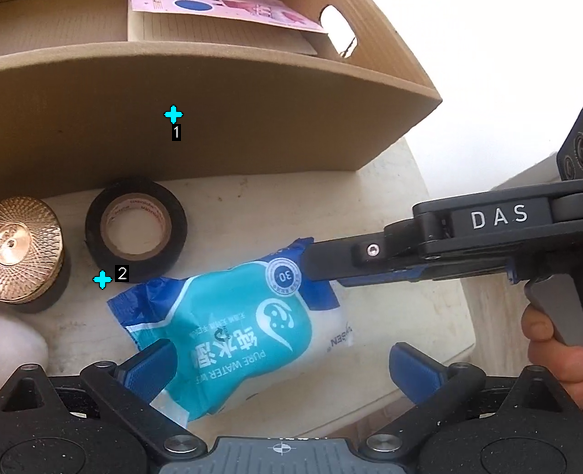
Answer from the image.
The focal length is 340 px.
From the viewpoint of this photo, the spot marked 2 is 7.3 inches away.
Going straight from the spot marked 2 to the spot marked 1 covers 4.2 inches.
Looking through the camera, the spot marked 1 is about 6.6 inches away.
